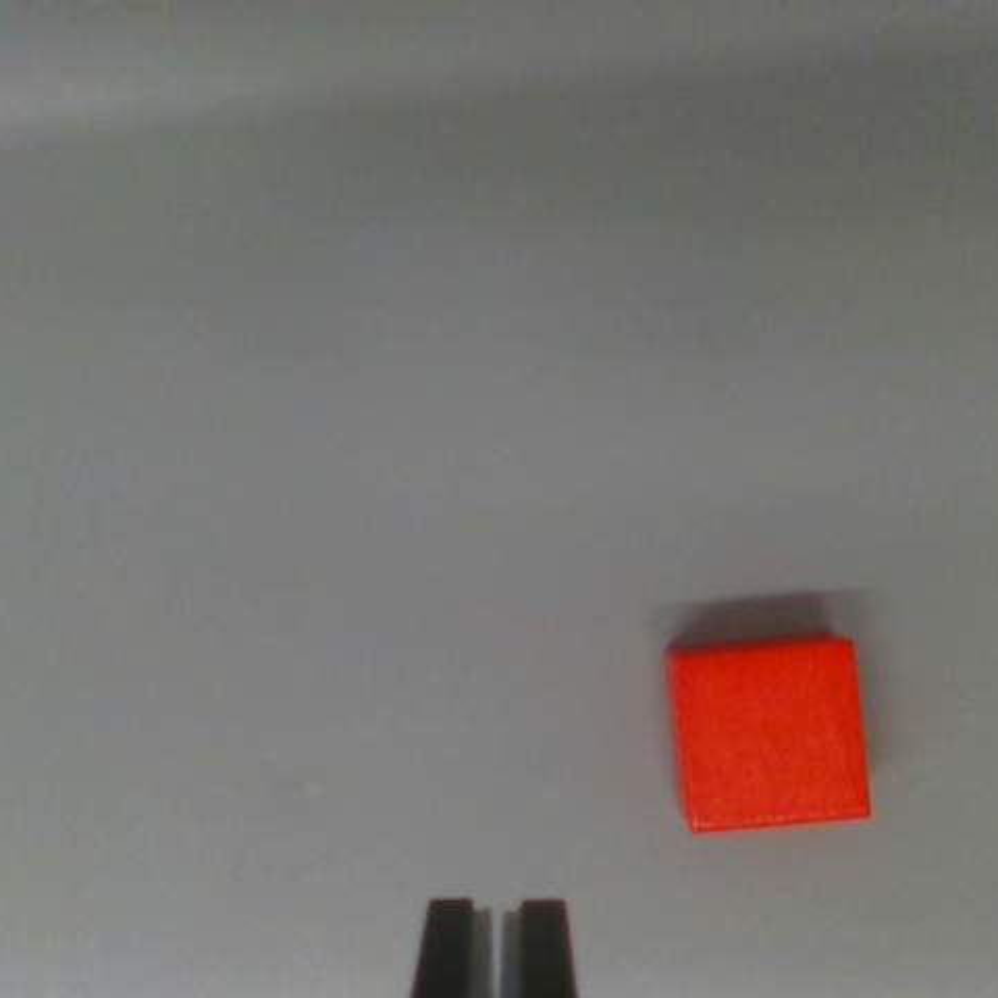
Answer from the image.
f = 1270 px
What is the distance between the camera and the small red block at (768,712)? That's 31.6 cm.
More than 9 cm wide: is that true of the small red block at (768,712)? no
